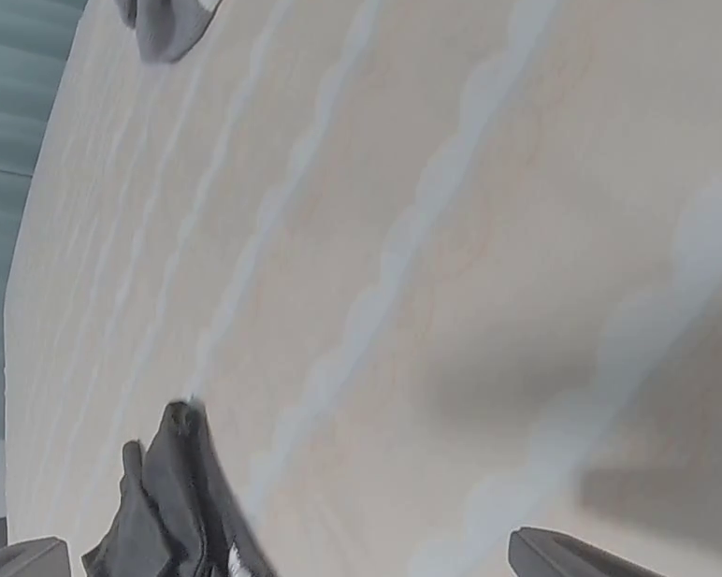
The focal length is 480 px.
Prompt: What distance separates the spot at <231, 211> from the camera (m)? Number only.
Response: 0.246

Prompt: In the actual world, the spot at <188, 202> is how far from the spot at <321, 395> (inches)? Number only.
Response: 6.7

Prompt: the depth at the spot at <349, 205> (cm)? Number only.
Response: 18.2

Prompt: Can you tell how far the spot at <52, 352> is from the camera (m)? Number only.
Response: 0.555

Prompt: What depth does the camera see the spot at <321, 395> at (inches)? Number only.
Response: 7.1

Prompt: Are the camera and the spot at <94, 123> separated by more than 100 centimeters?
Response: nope

